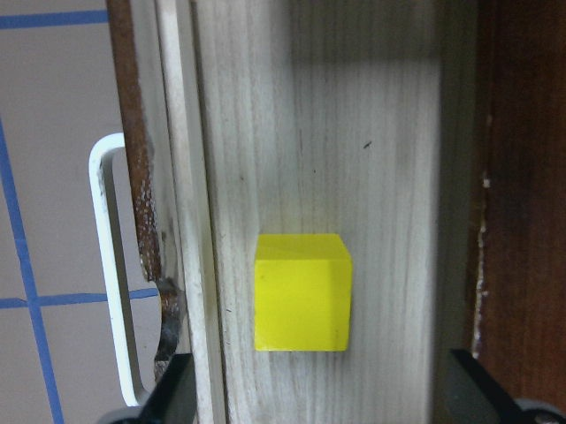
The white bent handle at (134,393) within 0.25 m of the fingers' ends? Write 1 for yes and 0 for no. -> 1
